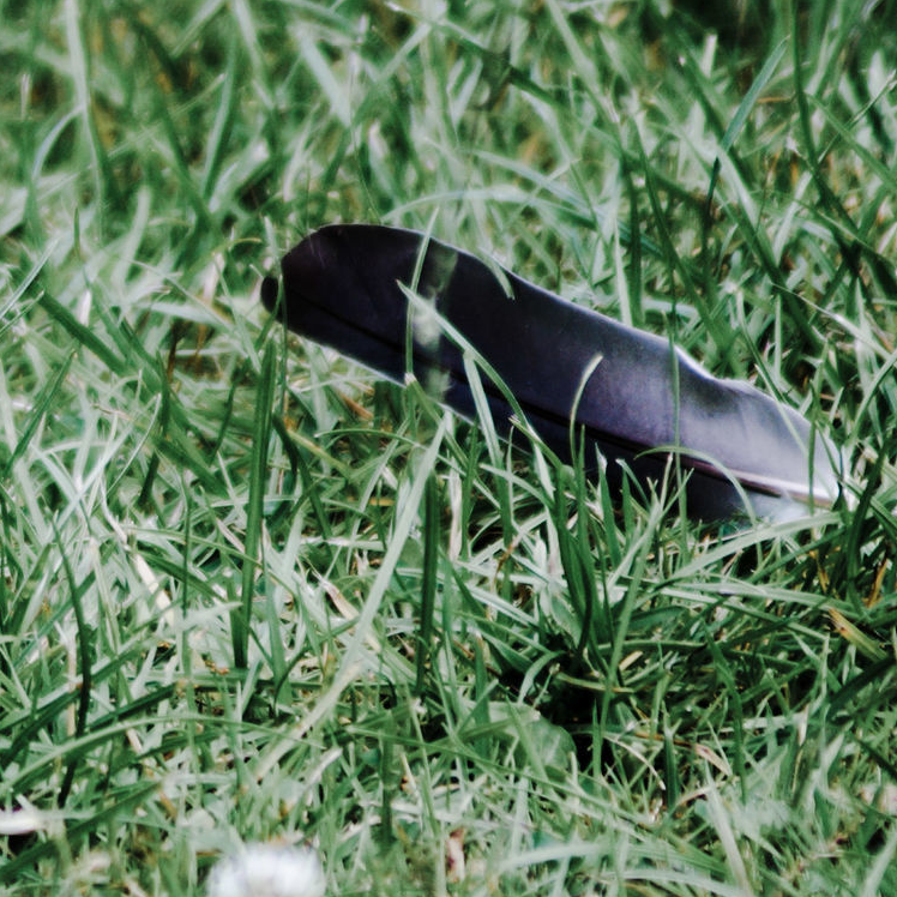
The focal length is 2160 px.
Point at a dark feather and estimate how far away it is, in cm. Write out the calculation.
Position in the image: (551, 371)
Opposite edges: (284, 260), (837, 491)
Size in the image = sqrt((837 - 284)^2 + (491 - 260)^2) = 599 px
Actual size ≈ 10.4 cm
Depth = focal length * actual size / size in the image = 2160 * 10.4 / 599 = 37.5 cm
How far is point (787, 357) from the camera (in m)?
0.401
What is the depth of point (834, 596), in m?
0.358
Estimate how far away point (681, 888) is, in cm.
33.1
